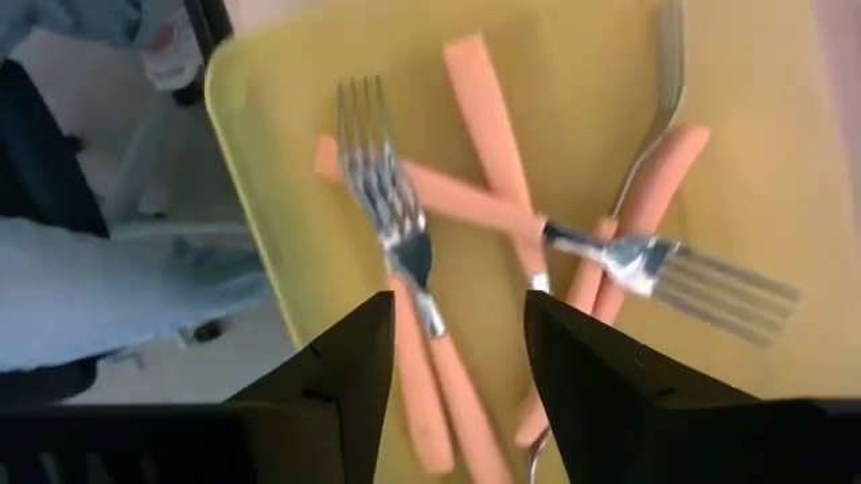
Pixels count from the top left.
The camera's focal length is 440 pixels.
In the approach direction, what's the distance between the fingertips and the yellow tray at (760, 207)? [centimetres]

Around 8.4cm forward.

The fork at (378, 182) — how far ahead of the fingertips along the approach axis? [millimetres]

Around 103mm to go.

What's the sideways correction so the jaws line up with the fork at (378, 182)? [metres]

Maybe 0.034m left.

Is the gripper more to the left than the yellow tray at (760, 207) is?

yes

